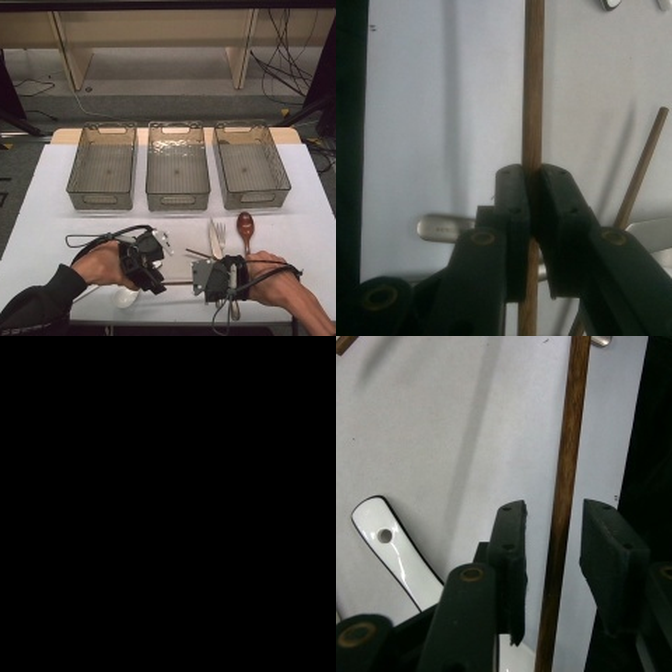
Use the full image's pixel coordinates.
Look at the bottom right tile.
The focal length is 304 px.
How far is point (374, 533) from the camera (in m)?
0.131
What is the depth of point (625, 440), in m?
0.174
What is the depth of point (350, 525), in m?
0.137
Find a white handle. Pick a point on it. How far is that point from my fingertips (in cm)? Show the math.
Where the fingertips would meet: at (556, 521), depth ≈ 11.2 cm
White handle: at (389, 546), depth ≈ 13.0 cm
Ahead = object depth − fingertip depth = 13.0 − 11.2 = 1.8 cm
Right of the fingertips ≈ -7.0 cm
Down from the fingertips ≈ 1.2 cm
Straight-line distance = √(ahead² + right² + down²) = √(1.8² + (-7.0)² + 1.2²) = 7.3 cm
